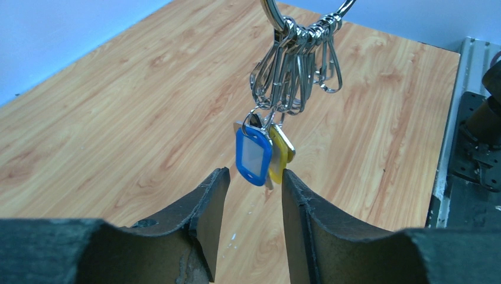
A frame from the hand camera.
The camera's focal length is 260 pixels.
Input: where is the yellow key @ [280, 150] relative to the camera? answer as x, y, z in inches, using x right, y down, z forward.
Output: [0.5, 0.1, 5.4]
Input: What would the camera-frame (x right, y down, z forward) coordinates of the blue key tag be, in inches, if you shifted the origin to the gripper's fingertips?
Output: [0.0, -0.3, -0.3]
